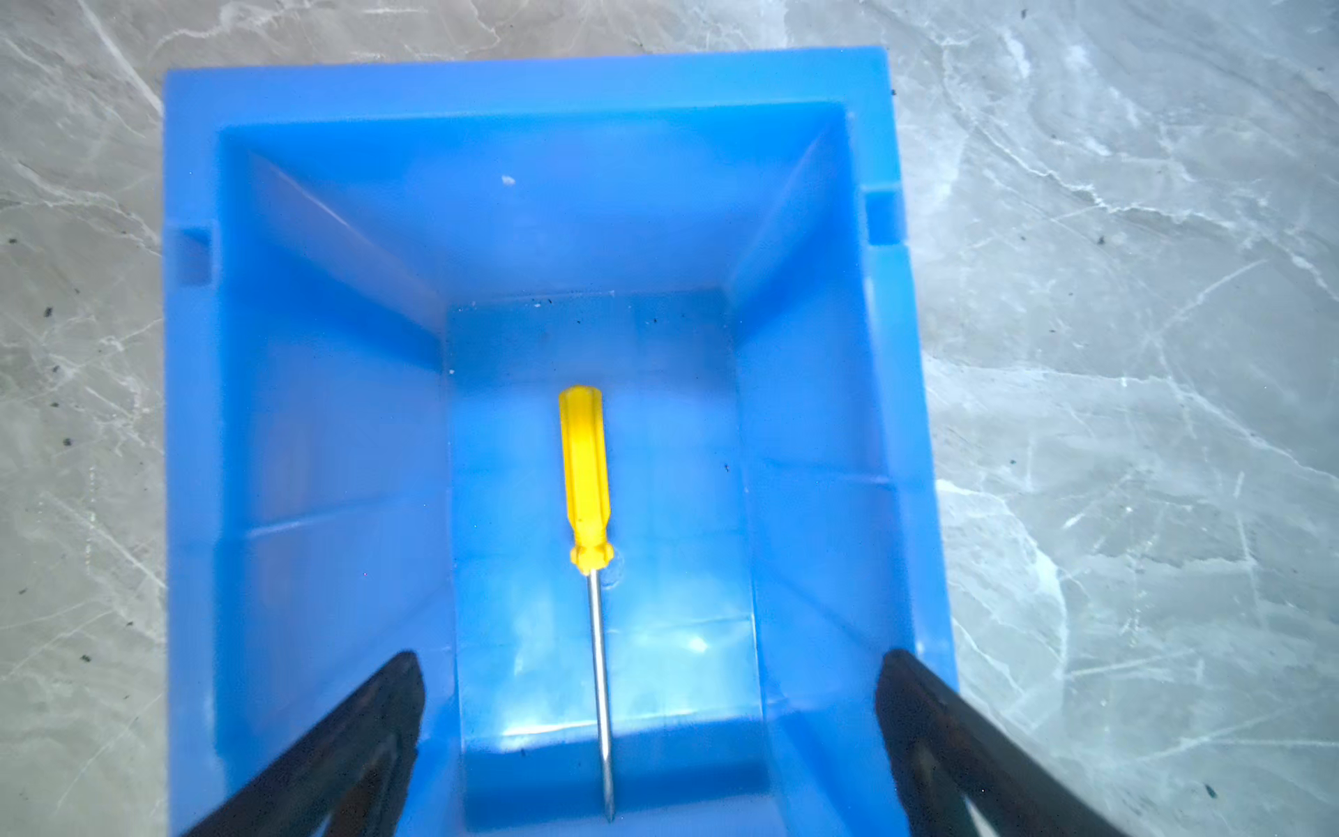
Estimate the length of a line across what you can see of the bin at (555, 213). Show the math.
Physical size ~ 15.9 cm
Edges: (167, 449), (928, 440)
Size in the image = sqrt((928 - 167)**2 + (449 - 440)**2) = 761 px
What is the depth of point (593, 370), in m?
0.210
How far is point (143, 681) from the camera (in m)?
0.190
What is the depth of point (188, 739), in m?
0.089
